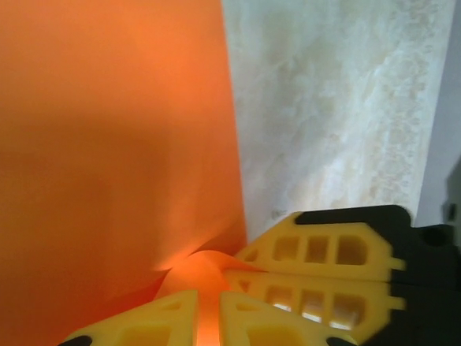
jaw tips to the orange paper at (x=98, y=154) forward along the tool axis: 7 mm
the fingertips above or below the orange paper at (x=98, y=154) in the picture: below
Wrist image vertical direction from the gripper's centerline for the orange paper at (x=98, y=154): up
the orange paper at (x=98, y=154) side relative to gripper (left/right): left
